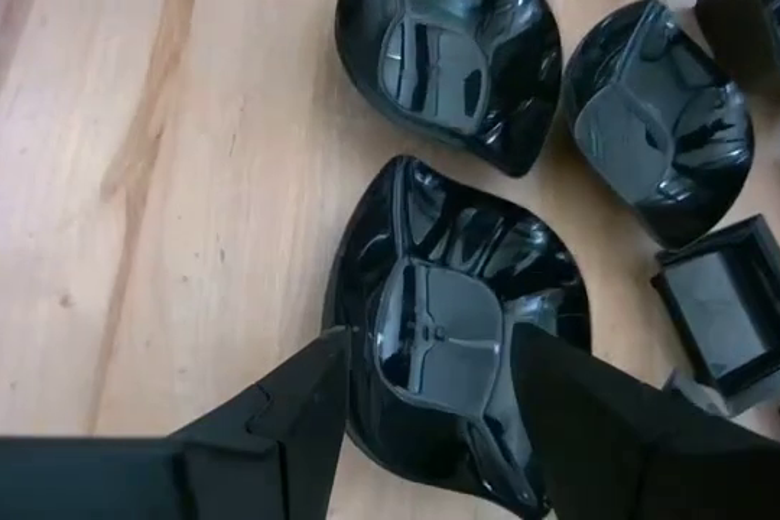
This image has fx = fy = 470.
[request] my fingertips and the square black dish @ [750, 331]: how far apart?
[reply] around 5.8in
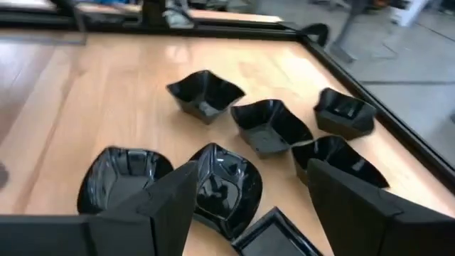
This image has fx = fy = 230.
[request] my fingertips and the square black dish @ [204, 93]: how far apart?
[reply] around 10.5in
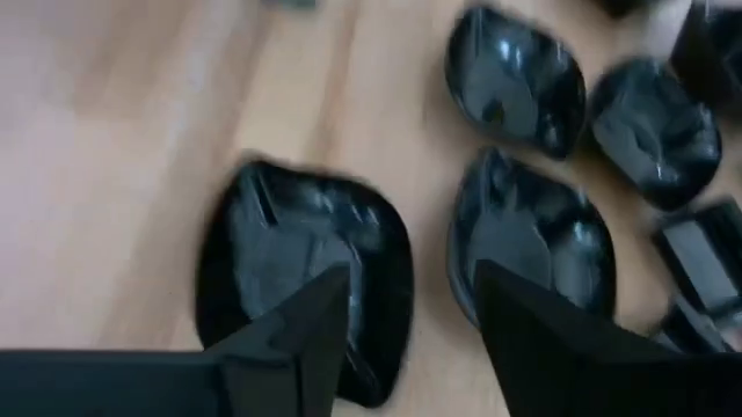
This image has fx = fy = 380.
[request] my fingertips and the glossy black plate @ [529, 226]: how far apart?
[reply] around 3.3in
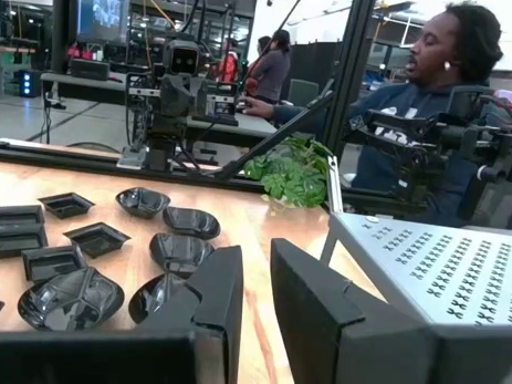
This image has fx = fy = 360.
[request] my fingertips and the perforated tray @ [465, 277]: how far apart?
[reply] around 6.6in
